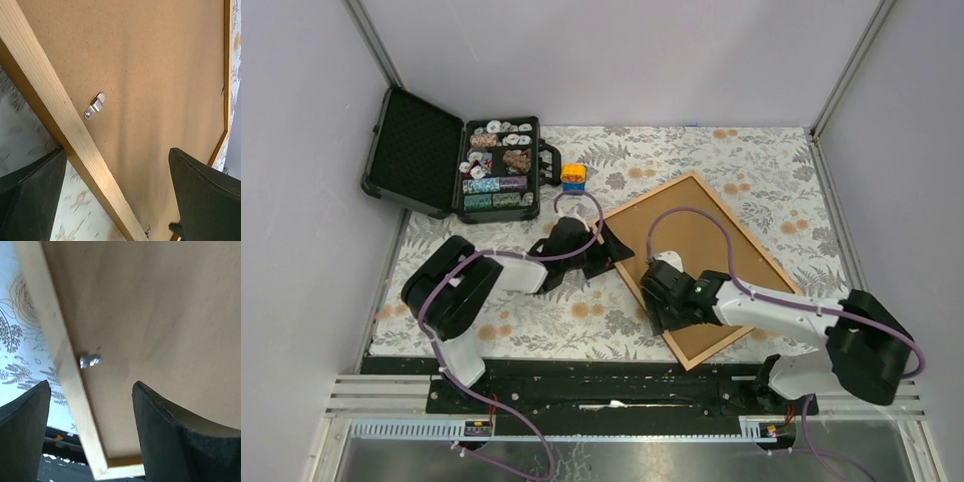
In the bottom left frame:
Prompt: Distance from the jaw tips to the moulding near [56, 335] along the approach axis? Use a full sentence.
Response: Along where the gripper points, the separation between its tips and the moulding near [56, 335] is 2.9 centimeters.

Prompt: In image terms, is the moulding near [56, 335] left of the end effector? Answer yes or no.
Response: Yes.

